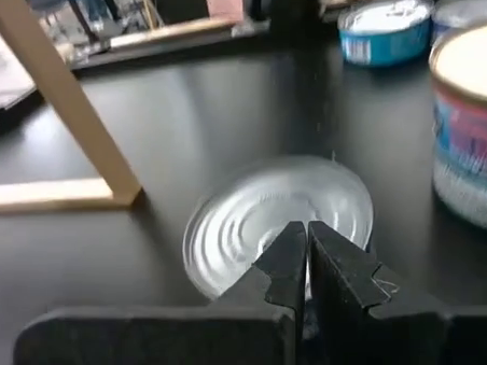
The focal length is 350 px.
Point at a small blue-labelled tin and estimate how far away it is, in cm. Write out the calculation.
Pixel: (383, 27)
Opposite edges: (341, 44), (429, 22)
Size in pixels = sqrt((429 - 341)^2 + (44 - 22)^2) = 91 px
Physical size ≈ 7.7 cm
Depth = focal length * physical size / size in pixels = 350 * 7.7 / 91 = 29.6 cm
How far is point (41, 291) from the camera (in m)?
0.204
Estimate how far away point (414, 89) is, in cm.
27.4
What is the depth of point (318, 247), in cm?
8.7
